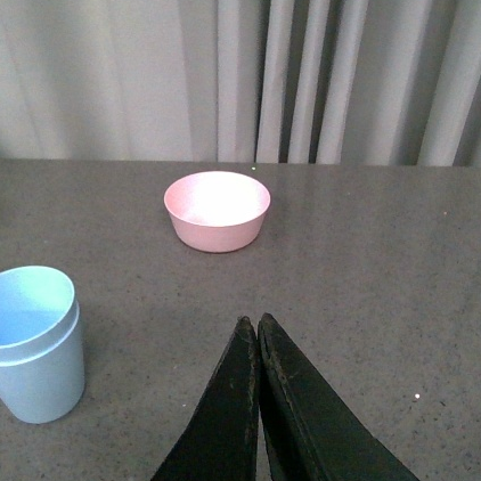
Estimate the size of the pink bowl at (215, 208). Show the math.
Physical span ≈ 11.1 cm
Edges: (168, 212), (266, 212)
Apparent span = 266 - 168 = 98 px
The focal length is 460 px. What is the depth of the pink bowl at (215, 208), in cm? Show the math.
Depth = focal length * physical span / apparent span = 460 * 11.1 / 98 = 52.1 cm
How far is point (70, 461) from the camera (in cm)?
30.9
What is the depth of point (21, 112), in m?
0.683
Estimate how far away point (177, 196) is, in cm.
54.4
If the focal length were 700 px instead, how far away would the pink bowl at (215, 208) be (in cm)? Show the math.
Depth = focal length * physical span / apparent span = 700 * 11.1 / 98 = 79.3 cm
